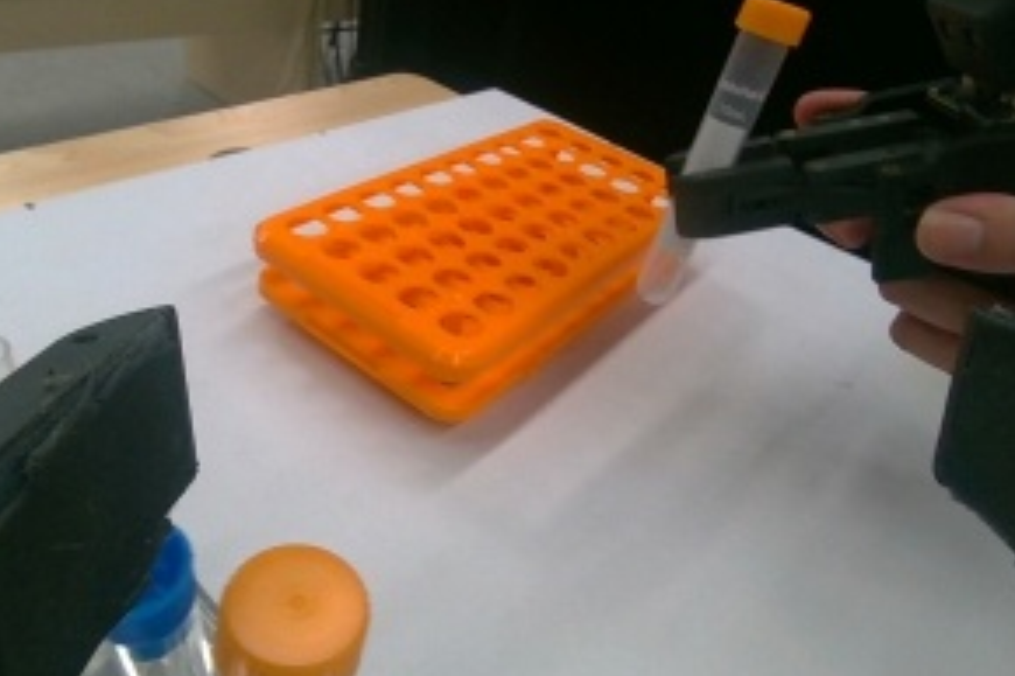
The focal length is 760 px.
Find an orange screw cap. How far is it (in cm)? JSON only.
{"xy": [295, 600], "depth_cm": 10.7}
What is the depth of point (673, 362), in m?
0.388
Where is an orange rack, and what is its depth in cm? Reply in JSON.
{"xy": [449, 267], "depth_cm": 33.3}
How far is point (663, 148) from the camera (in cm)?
124.1
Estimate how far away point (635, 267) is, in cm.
39.4
